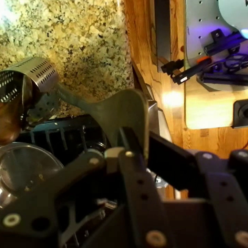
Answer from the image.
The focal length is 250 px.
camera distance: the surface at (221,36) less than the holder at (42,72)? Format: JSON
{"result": false}
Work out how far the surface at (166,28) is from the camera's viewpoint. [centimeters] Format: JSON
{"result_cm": 132.7}
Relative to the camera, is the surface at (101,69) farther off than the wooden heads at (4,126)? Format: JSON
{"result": true}
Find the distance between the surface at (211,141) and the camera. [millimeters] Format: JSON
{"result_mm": 1682}
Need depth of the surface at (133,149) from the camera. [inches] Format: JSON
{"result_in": 5.4}
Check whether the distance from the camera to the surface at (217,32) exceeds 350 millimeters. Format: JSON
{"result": true}
